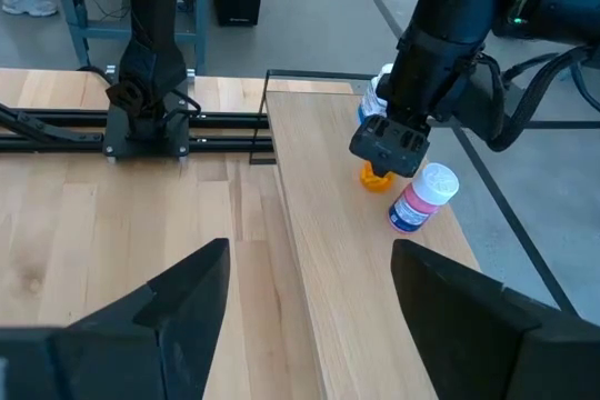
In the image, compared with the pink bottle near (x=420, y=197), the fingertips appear lower.
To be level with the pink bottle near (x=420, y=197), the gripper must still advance 9 inches.
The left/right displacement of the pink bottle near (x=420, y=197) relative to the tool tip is 5 inches right.
